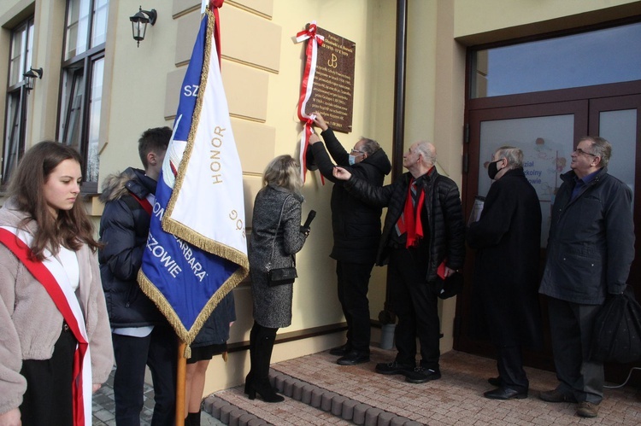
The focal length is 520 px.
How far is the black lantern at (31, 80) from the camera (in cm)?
731.6
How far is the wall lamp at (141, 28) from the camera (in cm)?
448.0
